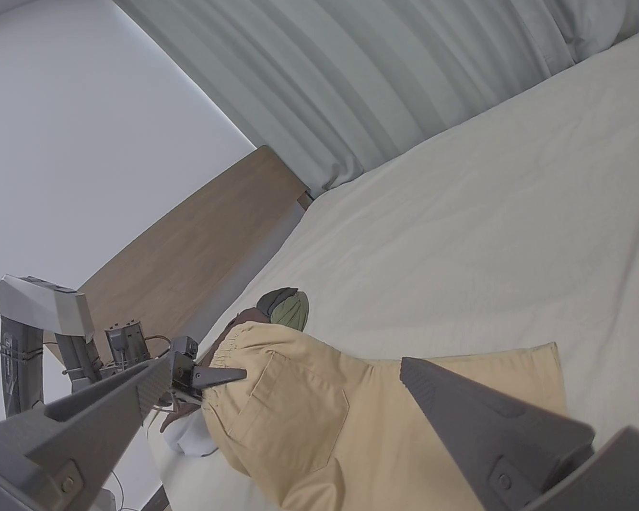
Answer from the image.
[request] Measure the straight-line distance from the spot at (x=126, y=178) to the spot at (x=137, y=90). Report lengths in cm.
[reply] about 59.2 cm
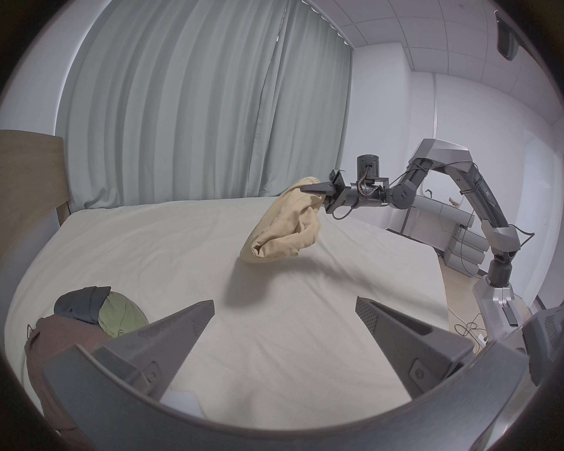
[request] Measure the straight-line distance from the spot at (x=282, y=183) to the spot at (x=310, y=130). Report lengths in cm.
[reply] about 69.3 cm
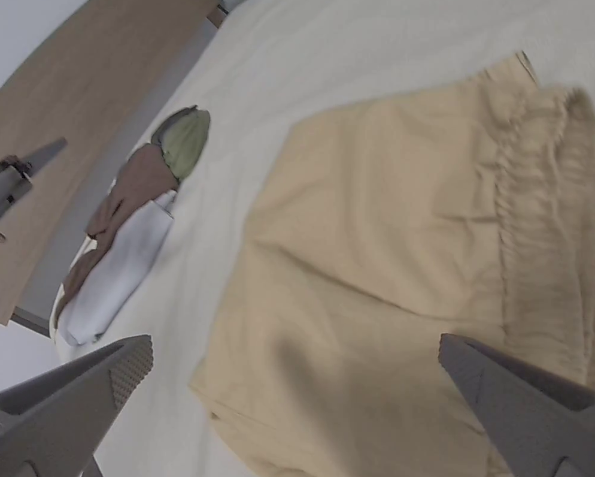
[request] Measure the straight-line distance from the spot at (x=244, y=205) to the spot at (x=416, y=252). Report lengths in cm.
[reply] about 21.8 cm
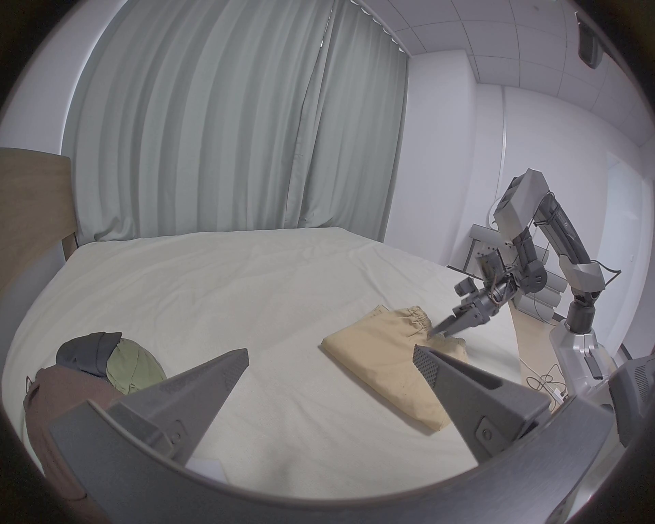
[request] Measure the straight-line distance from the spot at (x=229, y=208) to the spot at (x=271, y=173). Report lengths in cm.
[reply] about 38.0 cm
